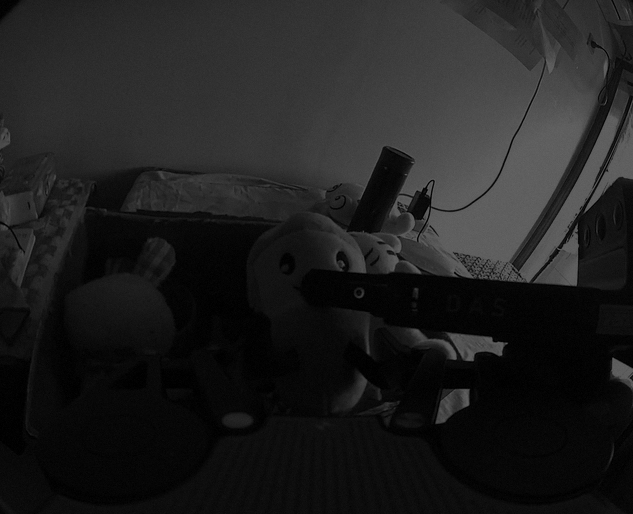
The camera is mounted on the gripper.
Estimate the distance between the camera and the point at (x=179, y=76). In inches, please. 17.3 in
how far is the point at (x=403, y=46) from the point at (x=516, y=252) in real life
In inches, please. 48.4 in
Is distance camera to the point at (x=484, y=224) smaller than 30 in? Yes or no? no
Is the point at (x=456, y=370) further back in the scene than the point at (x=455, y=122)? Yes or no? no
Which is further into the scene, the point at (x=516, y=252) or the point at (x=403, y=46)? the point at (x=516, y=252)
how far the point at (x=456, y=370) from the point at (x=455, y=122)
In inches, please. 33.1 in
